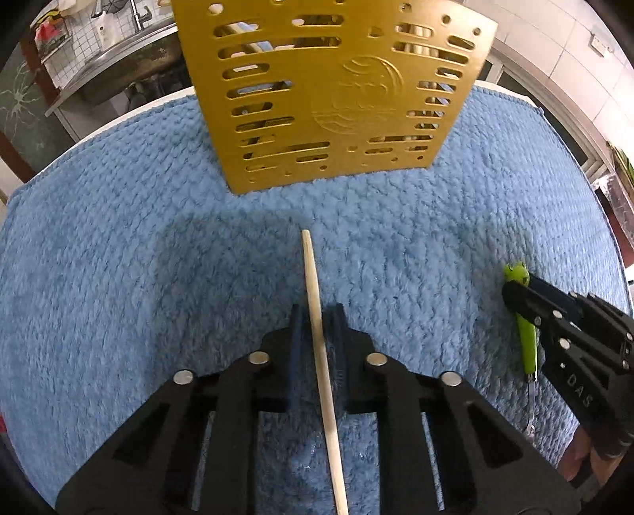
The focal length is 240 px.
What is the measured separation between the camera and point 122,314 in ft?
0.38

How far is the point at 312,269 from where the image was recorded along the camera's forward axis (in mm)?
129

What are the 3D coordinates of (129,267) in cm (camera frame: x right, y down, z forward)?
(-12.4, 1.0, 12.8)

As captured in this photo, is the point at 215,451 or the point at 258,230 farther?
the point at 258,230

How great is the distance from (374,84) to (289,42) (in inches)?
1.83

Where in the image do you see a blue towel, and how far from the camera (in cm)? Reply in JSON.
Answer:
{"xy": [118, 246], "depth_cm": 13.3}

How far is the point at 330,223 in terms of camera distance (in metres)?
0.15

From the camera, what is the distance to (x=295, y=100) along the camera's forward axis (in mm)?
98

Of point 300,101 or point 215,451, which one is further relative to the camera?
point 300,101

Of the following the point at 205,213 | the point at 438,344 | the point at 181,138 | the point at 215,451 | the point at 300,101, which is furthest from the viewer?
the point at 181,138

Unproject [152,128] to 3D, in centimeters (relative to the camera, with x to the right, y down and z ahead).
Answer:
(-16.4, -12.5, 18.1)

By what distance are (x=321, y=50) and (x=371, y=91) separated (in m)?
0.04

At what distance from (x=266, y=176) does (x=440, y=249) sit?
0.391ft

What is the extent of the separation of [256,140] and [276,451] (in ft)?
0.54

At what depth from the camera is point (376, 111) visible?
0.372 feet

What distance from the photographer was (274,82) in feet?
0.29

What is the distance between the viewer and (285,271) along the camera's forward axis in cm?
13.3

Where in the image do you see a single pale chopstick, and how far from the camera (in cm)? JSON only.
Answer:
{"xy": [312, 285], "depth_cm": 12.6}

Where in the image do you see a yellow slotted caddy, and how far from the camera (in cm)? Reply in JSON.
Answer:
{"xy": [328, 94], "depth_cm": 9.9}

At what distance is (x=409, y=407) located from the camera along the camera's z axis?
56 millimetres
